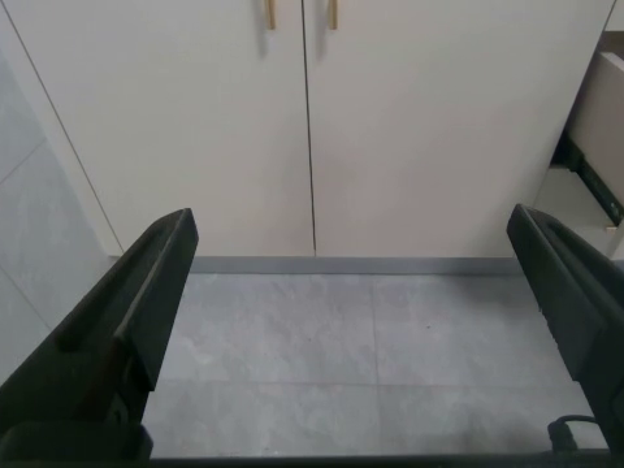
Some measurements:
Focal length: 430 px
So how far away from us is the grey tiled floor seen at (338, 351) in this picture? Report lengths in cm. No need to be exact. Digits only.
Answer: 88
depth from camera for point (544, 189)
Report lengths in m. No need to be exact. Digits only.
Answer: 0.77
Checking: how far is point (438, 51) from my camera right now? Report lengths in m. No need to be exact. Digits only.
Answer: 0.60
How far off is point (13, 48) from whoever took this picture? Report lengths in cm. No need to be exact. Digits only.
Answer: 63
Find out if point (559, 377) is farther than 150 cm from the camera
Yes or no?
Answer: No
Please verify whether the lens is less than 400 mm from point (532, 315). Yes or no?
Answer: No
